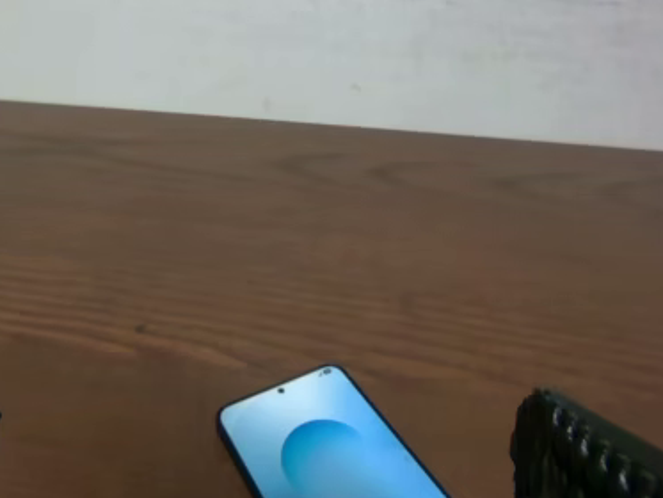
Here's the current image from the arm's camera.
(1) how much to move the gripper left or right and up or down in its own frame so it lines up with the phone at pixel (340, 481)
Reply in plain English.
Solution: In the gripper's own frame, pointing the fingers straight at the phone at pixel (340, 481) calls for a shift of 1.6 in right and 5.7 in down.
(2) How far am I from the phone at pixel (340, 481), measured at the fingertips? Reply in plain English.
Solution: Straight-line range from the fingertips to the phone at pixel (340, 481): 7.2 in.
